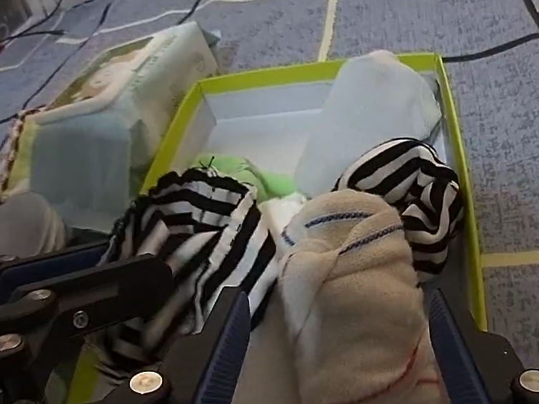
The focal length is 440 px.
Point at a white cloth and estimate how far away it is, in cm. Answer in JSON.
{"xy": [379, 98], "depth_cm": 20.2}
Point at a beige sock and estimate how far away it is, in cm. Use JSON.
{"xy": [347, 283], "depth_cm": 12.8}
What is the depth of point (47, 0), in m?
0.719
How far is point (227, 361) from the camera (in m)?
0.094
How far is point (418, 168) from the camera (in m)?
0.173
